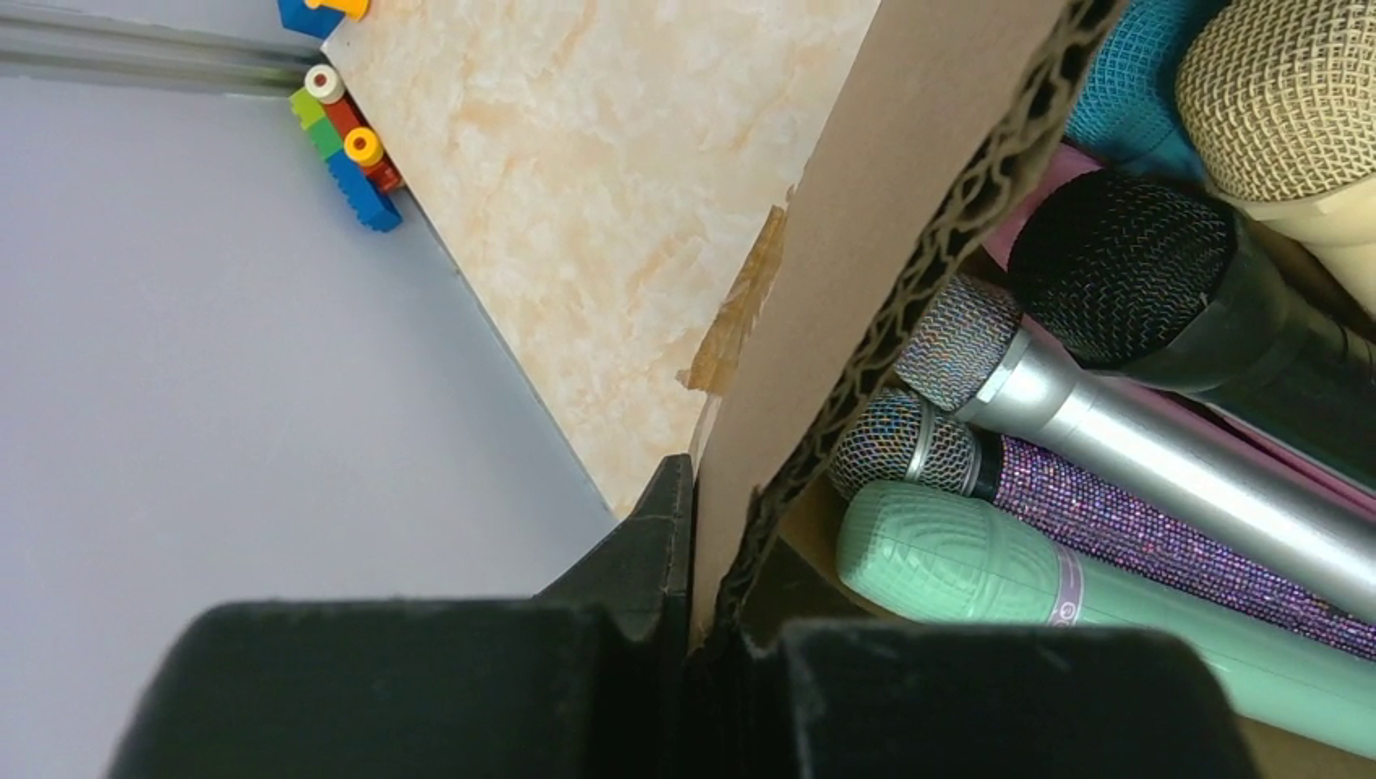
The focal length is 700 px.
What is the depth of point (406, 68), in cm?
51.2
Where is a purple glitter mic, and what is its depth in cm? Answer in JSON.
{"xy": [904, 438], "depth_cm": 22.7}
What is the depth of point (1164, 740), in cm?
2.9
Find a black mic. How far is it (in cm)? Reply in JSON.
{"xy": [1144, 276], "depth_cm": 16.1}
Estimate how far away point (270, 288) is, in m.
0.492
